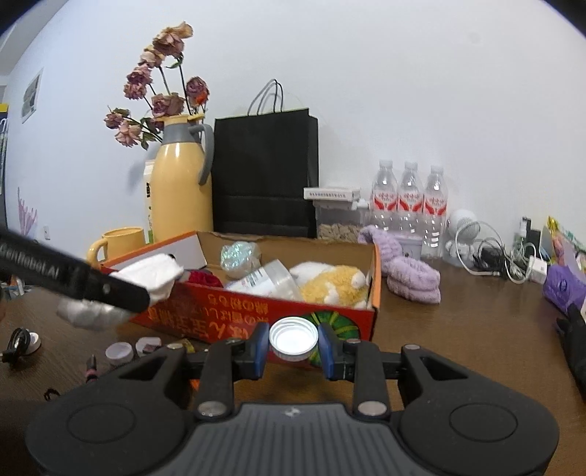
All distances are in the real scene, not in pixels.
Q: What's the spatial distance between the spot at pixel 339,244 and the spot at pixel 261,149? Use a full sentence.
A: The distance from the spot at pixel 339,244 to the spot at pixel 261,149 is 12.7 in.
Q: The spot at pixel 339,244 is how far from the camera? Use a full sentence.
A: The image puts the spot at pixel 339,244 at a depth of 16.9 in.
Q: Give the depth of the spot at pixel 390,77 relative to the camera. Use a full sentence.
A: Relative to the camera, the spot at pixel 390,77 sits at a depth of 21.5 in.
